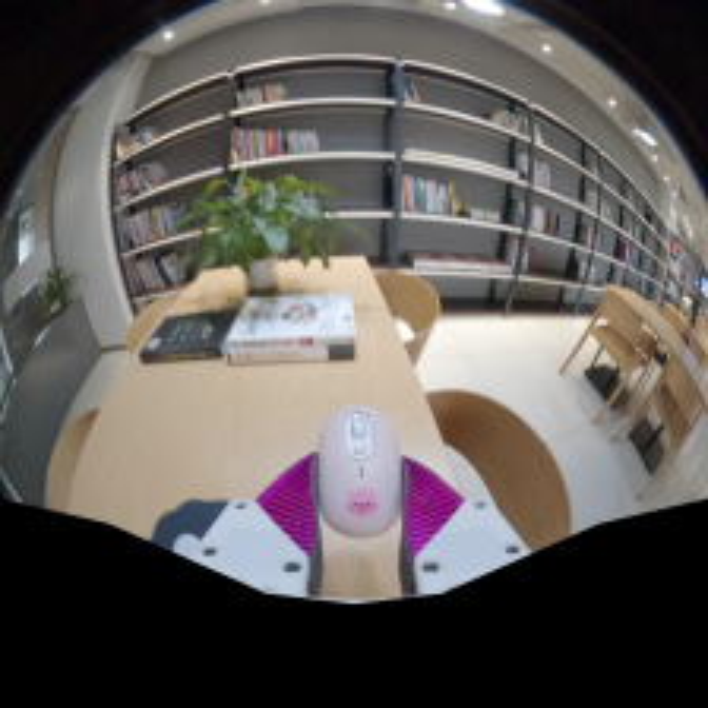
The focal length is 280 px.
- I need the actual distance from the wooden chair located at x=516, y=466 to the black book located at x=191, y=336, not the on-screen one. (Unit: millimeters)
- About 760 mm.
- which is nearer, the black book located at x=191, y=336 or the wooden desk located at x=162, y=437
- The wooden desk.
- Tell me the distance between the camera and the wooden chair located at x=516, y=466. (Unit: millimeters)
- About 422 mm.
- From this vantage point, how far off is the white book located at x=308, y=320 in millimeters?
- About 584 mm.
